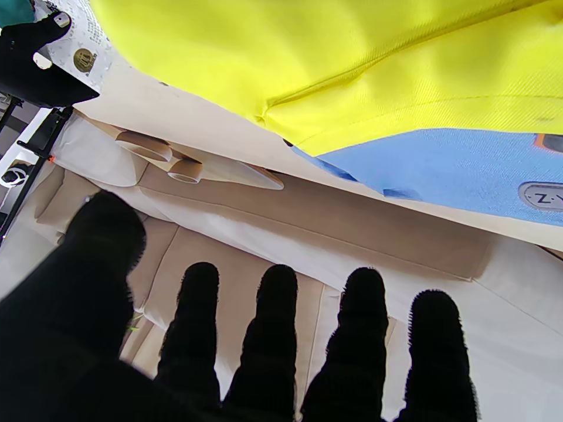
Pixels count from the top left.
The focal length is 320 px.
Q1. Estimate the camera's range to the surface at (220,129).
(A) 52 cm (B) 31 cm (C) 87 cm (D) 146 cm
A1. (A)

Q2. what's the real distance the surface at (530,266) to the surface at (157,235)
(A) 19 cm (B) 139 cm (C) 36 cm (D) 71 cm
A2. (D)

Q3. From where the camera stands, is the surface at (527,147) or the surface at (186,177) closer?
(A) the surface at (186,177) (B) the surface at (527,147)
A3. (B)

